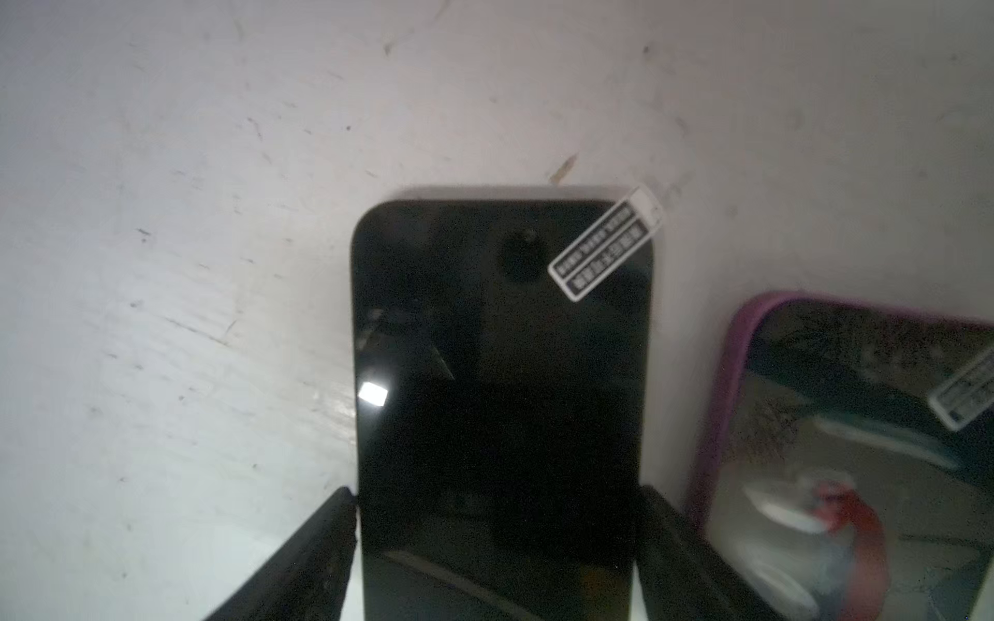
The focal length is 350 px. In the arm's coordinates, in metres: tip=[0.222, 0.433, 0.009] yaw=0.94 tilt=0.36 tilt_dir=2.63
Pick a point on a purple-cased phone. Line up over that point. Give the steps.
Purple-cased phone: at (862, 458)
Where the gripper would land: (496, 506)
Error right in the image ≈ 0.089 m
Error up in the image ≈ 0.018 m
Image right, in the arm's axes = (cos(yaw), sin(yaw)) = (cos(0.94), sin(0.94)) = (0.590, 0.808)
Image up, in the arm's axes = (-sin(yaw), cos(yaw)) = (-0.808, 0.590)
Move = error right · image right + error up · image up = 0.089 · (0.590, 0.808) + 0.018 · (-0.808, 0.590) = (0.038, 0.083) m
Goal = tip + move = (0.222, 0.433) + (0.038, 0.083) = (0.260, 0.516) m
Length of the move = √(0.038² + 0.083²) = 0.091 m
Lined up before the move (within 0.02 m)? 0.091 ≥ 0.02, so no
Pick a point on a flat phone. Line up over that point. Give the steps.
Flat phone: at (500, 375)
Where the gripper would land: (496, 506)
Error right in the image ≈ 0.001 m
Error up in the image ≈ 0.036 m
Image right, in the arm's axes = (cos(yaw), sin(yaw)) = (cos(0.94), sin(0.94)) = (0.590, 0.808)
Image up, in the arm's axes = (-sin(yaw), cos(yaw)) = (-0.808, 0.590)
Move = error right · image right + error up · image up = 0.001 · (0.590, 0.808) + 0.036 · (-0.808, 0.590) = (-0.028, 0.022) m
Goal = tip + move = (0.222, 0.433) + (-0.028, 0.022) = (0.194, 0.455) m
Length of the move = √((-0.028)² + 0.022²) = 0.036 m
Lined up before the move (within 0.02 m)? 0.036 ≥ 0.02, so no
